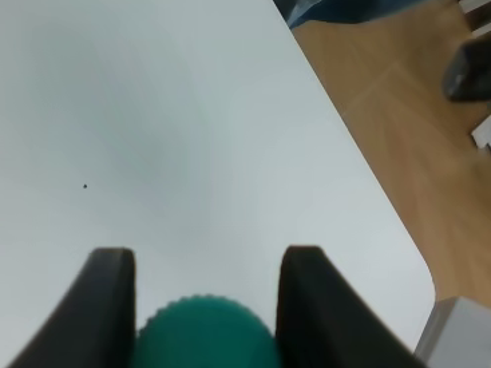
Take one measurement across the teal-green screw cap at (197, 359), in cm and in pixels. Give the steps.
Actual span ≈ 1.8 cm
Edges: (131, 359), (280, 359)
Span in the image = 280 − 131 = 149 px
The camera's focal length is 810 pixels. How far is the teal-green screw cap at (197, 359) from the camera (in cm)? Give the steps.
Depth = focal length × actual span ÷ span in the image = 810 × 1.8 ÷ 149 = 9.8 cm
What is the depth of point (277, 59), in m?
0.575
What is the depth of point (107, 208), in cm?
39.9
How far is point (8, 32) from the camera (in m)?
0.395
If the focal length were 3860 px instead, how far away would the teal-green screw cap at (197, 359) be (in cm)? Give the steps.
Depth = focal length × actual span ÷ span in the image = 3860 × 1.8 ÷ 149 = 46.6 cm
